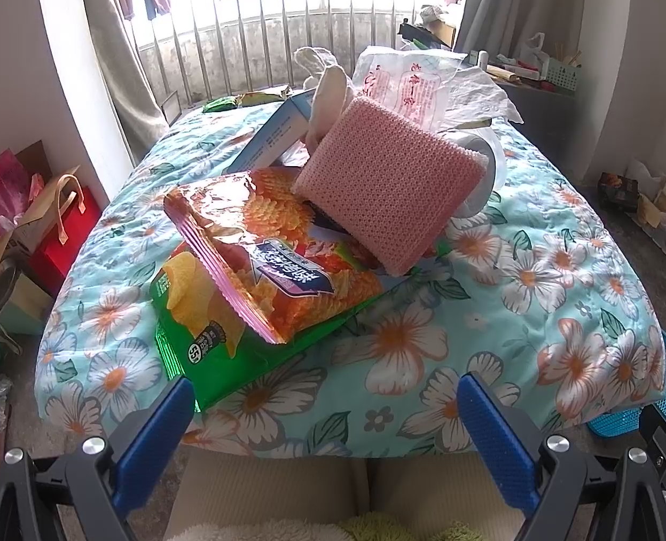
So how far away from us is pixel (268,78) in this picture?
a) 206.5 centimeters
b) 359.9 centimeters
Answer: a
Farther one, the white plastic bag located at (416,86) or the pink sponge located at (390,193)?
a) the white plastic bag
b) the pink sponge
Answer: a
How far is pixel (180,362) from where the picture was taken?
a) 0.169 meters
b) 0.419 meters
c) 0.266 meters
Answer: a
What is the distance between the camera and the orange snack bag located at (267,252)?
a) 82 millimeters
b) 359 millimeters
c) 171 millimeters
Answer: c
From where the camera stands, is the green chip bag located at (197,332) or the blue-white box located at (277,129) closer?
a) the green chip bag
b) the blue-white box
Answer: a
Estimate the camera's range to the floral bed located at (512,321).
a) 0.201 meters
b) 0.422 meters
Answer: a
